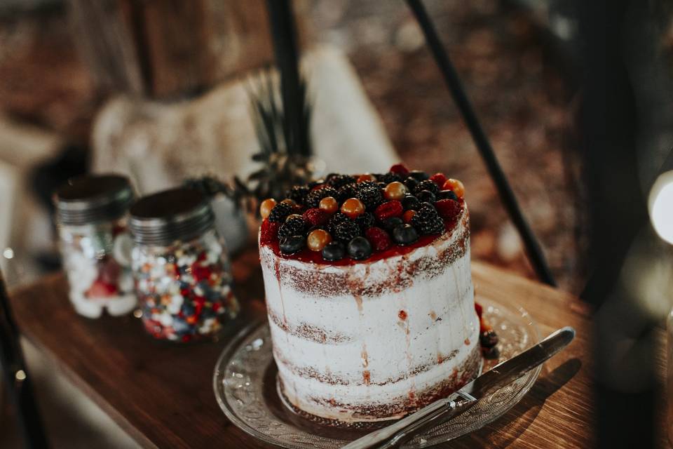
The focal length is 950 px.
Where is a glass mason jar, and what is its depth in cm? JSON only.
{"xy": [180, 267], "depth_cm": 85.0}
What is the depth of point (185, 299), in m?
0.858
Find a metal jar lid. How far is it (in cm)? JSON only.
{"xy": [170, 217], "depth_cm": 82.5}
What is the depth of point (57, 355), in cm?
89.2
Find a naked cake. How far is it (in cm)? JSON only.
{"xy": [371, 292], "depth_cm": 70.2}
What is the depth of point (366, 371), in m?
0.730
